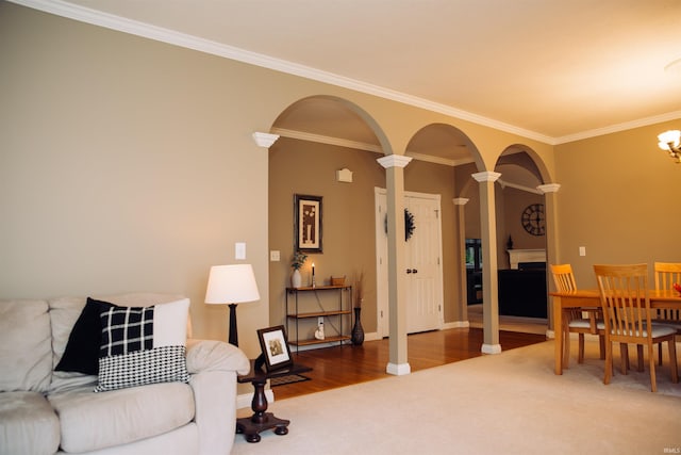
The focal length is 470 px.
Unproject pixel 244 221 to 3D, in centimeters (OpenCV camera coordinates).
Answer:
(-74, -5, 359)

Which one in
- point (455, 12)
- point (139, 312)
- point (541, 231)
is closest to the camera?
point (139, 312)

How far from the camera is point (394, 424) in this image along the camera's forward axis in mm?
3020

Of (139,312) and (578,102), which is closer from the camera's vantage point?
(139,312)

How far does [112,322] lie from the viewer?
2.50m

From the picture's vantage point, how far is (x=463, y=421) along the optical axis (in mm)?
3057

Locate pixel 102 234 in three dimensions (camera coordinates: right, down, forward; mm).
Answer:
(-1526, 48, 3010)

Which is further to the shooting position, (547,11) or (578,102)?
(578,102)

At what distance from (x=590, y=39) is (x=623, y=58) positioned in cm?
58

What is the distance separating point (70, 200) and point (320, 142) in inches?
139

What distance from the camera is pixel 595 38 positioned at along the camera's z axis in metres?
3.56

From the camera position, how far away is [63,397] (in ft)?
7.23

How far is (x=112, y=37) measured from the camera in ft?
10.3

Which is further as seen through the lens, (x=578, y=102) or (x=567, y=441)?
(x=578, y=102)

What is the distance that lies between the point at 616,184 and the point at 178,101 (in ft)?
17.6

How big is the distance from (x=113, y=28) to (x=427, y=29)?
7.04 ft

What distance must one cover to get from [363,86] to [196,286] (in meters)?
2.34

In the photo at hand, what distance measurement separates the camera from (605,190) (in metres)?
6.05

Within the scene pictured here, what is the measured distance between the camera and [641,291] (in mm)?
3787

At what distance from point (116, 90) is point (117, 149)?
15.9 inches

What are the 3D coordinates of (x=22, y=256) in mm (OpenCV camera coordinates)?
(-1864, 169, 2754)

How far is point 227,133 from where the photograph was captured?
3.55m

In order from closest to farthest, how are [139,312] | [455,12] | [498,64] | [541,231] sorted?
[139,312] < [455,12] < [498,64] < [541,231]
